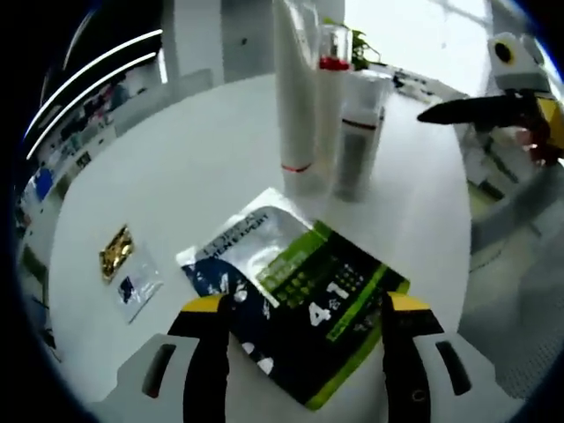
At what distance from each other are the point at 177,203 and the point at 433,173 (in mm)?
350

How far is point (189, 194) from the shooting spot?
195 mm

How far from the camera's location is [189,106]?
1.772 ft

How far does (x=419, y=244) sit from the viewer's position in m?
0.148

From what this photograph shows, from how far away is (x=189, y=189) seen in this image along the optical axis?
20.1 centimetres

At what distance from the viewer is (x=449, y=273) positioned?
125mm

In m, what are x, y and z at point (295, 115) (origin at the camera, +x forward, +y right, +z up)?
(0.124, -0.003, 0.075)

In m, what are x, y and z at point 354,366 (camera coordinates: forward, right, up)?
(0.088, 0.035, -0.096)

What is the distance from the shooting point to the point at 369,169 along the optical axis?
15.5cm

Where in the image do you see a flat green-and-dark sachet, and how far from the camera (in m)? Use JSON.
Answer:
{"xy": [304, 303], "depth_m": 0.117}

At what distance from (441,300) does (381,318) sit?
6.2 cm

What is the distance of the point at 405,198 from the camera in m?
0.187

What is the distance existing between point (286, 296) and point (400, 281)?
0.087 meters

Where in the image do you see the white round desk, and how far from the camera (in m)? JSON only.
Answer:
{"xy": [194, 166], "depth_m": 0.233}

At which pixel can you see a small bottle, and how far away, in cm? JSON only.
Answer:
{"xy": [357, 146], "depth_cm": 13.4}

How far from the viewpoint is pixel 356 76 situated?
0.097 meters

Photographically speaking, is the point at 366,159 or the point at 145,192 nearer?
the point at 366,159

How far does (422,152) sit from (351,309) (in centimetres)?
29.7

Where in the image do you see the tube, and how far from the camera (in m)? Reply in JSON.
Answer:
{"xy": [294, 89], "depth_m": 0.107}

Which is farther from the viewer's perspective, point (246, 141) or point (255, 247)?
point (246, 141)
